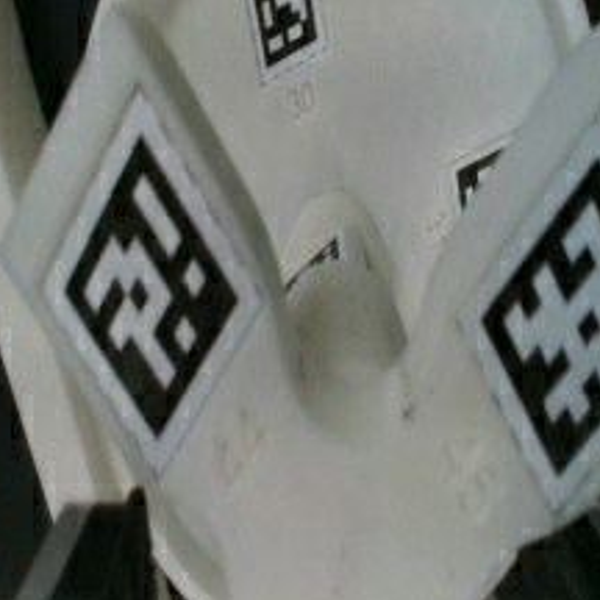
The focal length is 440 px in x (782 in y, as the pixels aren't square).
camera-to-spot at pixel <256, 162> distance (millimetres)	174
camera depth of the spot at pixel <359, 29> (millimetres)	164
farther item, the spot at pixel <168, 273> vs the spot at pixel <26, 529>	spot at pixel <26, 529>
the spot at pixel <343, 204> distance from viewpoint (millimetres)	174
